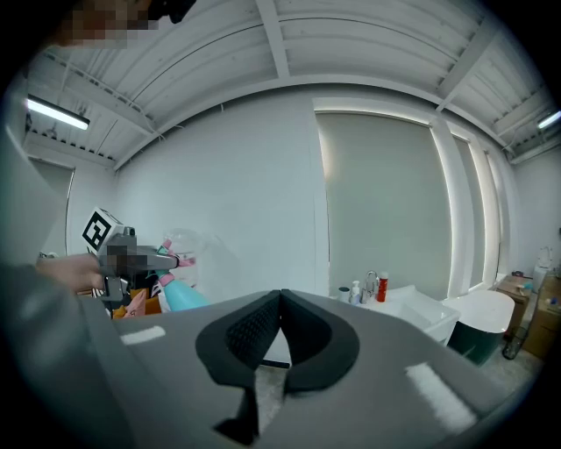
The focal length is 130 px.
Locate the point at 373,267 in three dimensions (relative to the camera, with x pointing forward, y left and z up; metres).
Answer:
(0.941, -0.771, -0.357)

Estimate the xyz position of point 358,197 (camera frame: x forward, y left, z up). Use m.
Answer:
(0.996, -0.638, 0.217)

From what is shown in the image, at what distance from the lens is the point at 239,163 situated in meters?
1.026

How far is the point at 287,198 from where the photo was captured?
943 mm

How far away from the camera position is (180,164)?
1158 millimetres

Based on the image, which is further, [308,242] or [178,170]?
[178,170]

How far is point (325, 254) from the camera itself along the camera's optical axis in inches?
34.55

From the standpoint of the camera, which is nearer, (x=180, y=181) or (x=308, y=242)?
(x=308, y=242)

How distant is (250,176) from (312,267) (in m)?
0.826

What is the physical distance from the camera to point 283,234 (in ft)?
3.061

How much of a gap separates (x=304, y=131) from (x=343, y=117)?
0.537 m

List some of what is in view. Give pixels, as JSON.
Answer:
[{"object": "bottle", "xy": [179, 297]}]

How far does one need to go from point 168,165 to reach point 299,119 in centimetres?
149.8

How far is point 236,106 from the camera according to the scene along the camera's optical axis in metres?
1.092

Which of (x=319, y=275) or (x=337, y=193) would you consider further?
(x=337, y=193)

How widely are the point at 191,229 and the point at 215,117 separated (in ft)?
3.958

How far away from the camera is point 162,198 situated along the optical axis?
1.175 metres

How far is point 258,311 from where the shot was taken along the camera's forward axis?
0.076 m
